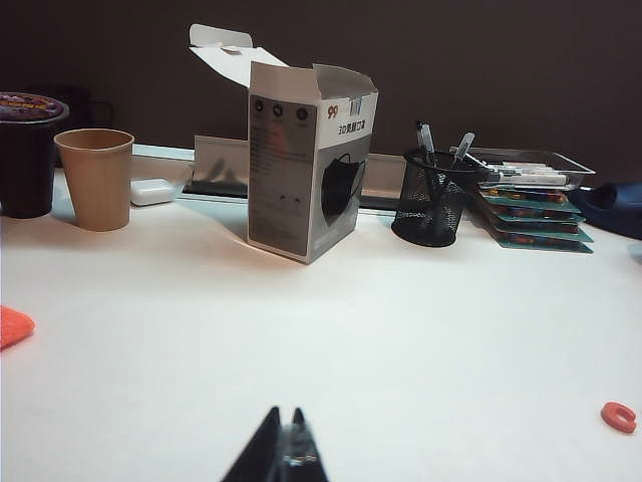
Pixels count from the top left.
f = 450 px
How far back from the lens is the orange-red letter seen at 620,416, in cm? Approx. 34.0 cm
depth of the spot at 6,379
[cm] Approx. 30.1 cm
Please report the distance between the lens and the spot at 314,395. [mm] Approx. 321 mm
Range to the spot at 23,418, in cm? Approx. 27.6 cm
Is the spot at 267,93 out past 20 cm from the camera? Yes
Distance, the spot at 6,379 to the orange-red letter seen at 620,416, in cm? Approx. 43.4 cm
